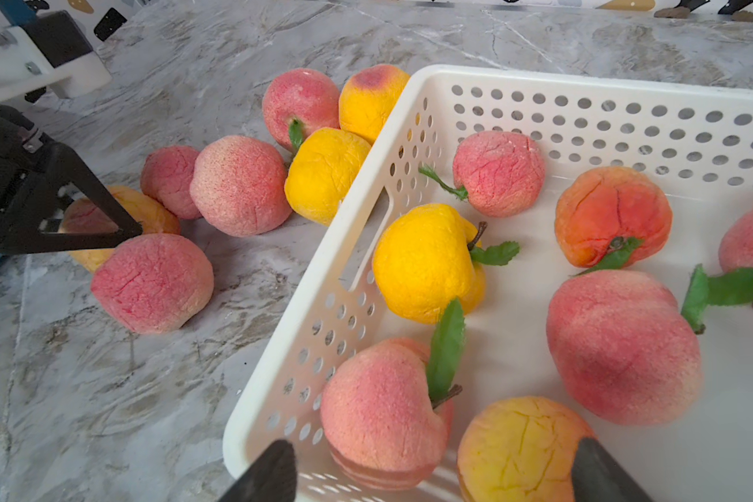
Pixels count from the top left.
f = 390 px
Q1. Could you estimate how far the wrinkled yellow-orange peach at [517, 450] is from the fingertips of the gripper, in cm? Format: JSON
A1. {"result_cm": 8.7}

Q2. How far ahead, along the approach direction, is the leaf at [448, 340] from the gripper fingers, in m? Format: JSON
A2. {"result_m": 0.098}

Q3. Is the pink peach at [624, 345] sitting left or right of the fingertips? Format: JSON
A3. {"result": "right"}

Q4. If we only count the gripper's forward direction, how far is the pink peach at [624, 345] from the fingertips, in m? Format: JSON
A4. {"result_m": 0.075}

